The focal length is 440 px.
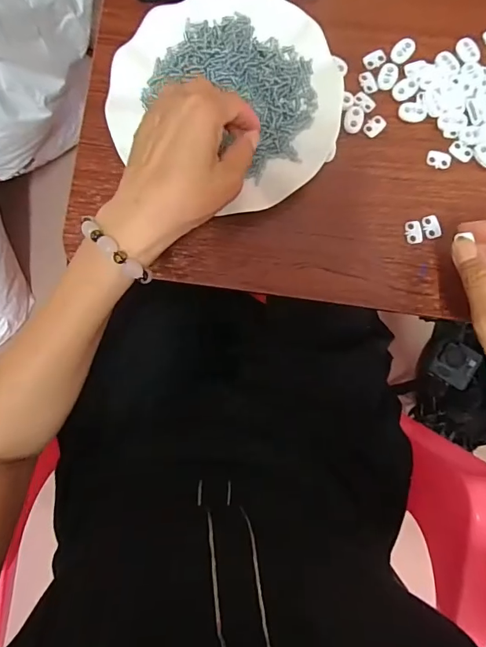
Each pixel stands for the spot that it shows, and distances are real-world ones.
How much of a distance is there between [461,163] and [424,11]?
14.0 centimetres

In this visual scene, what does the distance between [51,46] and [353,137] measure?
504 mm

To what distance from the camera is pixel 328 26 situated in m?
0.379

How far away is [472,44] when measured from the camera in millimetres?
365

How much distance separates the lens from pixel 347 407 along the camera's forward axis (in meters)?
0.451

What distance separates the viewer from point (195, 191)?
279 millimetres

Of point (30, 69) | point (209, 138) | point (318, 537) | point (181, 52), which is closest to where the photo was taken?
point (209, 138)

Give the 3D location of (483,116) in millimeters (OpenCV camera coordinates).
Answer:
(197, -171, 362)

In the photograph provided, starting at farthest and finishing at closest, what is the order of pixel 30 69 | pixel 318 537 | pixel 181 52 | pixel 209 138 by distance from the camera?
pixel 30 69 > pixel 318 537 > pixel 181 52 > pixel 209 138

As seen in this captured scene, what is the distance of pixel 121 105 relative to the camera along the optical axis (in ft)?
1.140

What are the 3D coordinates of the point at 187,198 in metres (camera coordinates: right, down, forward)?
(-0.036, -0.081, 0.277)

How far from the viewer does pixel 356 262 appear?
364 mm

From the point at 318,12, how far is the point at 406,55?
87 mm

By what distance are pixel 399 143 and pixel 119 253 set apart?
0.840ft

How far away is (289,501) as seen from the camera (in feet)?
1.324

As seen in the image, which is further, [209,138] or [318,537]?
[318,537]

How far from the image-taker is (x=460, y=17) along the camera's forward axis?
0.373 meters

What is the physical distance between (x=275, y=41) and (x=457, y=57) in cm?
15.4

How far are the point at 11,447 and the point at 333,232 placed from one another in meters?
0.295

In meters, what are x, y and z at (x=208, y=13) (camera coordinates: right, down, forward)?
(-0.029, -0.261, 0.352)

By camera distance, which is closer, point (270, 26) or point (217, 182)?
point (217, 182)

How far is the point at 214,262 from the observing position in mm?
367

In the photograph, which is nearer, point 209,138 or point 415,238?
point 209,138
